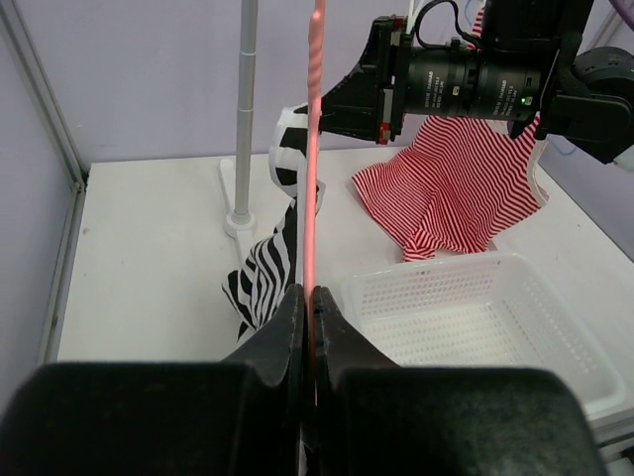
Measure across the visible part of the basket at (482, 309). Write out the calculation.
Physical size ≈ 37.2 cm
Edge pixels: (345, 280), (598, 346)
Apparent size = √((598 − 345)² + (346 − 280)²) = 261 px
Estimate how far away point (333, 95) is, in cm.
35.7
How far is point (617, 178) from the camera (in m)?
0.920
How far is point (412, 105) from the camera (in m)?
0.332
